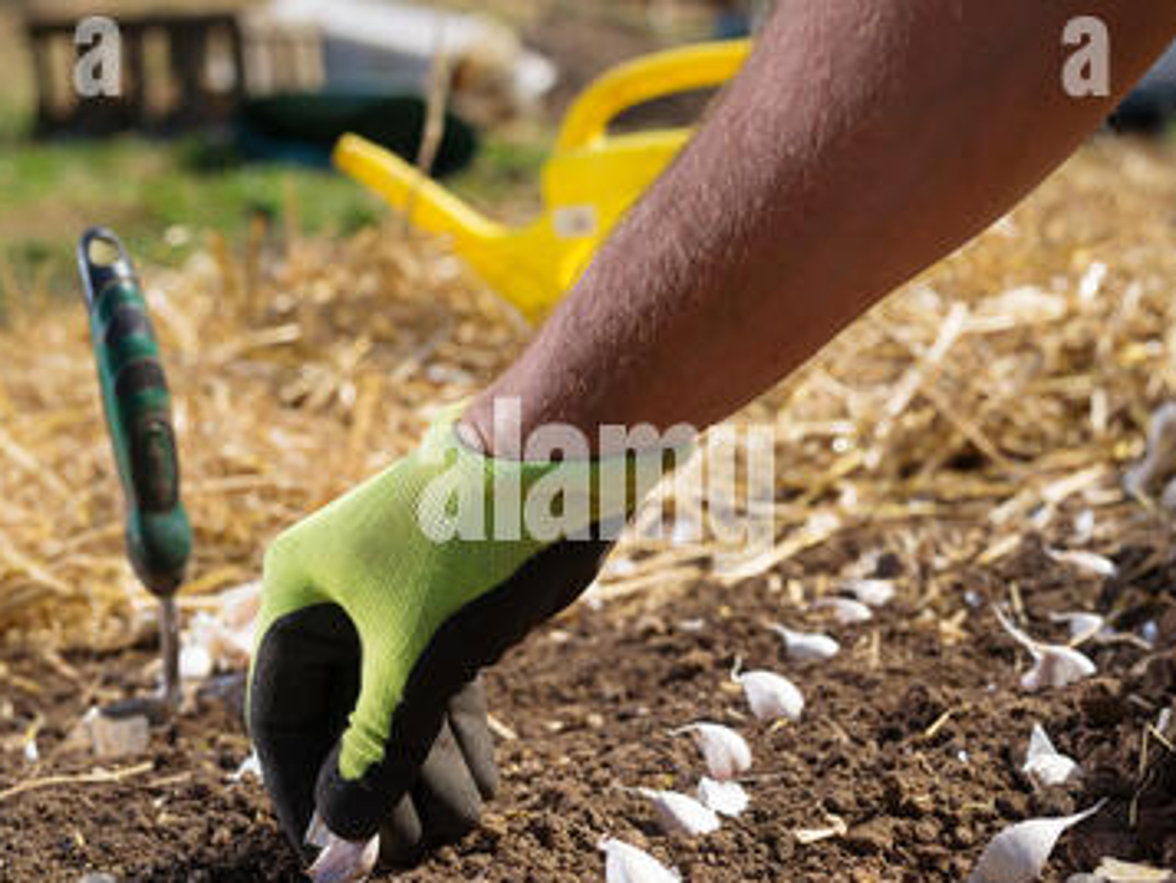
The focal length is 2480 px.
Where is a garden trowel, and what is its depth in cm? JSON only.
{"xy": [136, 446], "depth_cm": 87.3}
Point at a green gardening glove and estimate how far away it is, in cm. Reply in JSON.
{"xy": [416, 630], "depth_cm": 74.0}
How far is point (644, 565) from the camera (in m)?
1.094
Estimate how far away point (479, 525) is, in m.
0.726
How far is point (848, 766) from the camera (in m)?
0.845
